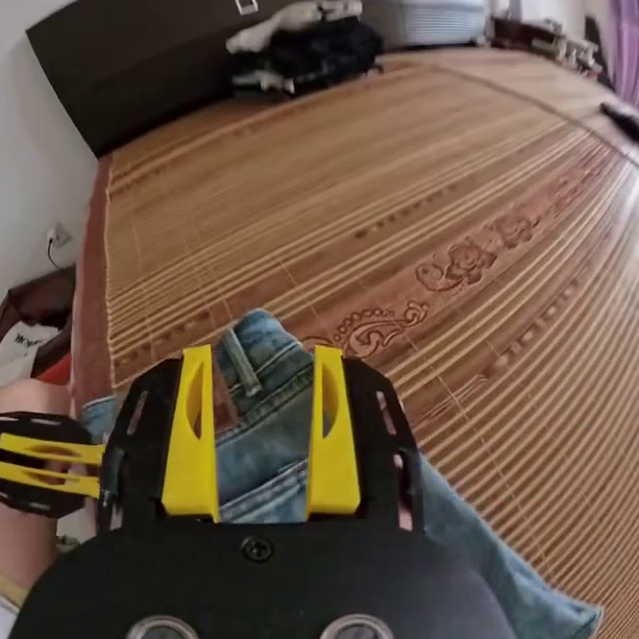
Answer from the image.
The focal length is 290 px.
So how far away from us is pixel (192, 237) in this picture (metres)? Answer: 0.454
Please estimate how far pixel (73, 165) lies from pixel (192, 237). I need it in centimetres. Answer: 111.0
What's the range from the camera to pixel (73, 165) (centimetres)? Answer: 89.2
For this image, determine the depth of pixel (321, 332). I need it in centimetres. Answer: 33.4
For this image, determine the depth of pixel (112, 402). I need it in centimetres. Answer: 26.4
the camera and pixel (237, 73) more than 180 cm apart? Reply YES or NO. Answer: NO
